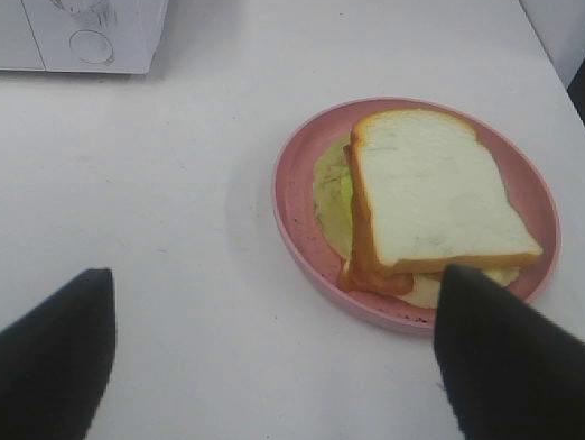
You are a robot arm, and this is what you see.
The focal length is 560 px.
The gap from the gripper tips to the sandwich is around 27.6 centimetres.
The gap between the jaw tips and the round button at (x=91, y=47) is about 42.6 centimetres.
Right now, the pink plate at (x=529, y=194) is 36.2 centimetres from the gripper tips.
